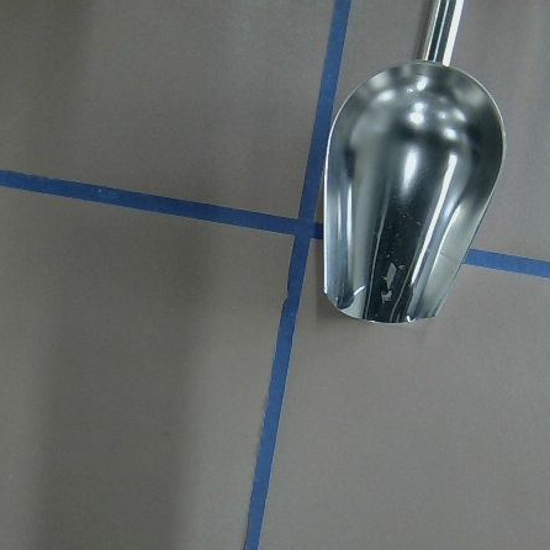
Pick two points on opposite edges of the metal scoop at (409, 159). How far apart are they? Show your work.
Actual size ≈ 9.4 cm
Opposite edges: (328, 145), (497, 175)
Apparent size = √((497 − 328)² + (175 − 145)²) = 172 px
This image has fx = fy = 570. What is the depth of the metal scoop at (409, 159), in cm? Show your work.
Distance = focal length × actual size ÷ apparent size = 570 × 9.4 ÷ 172 = 31.2 cm
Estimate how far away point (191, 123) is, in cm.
34.6
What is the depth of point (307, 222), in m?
0.349
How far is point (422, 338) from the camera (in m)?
0.353
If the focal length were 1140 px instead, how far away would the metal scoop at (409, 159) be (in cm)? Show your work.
Distance = focal length × actual size ÷ apparent size = 1140 × 9.4 ÷ 172 = 62.3 cm
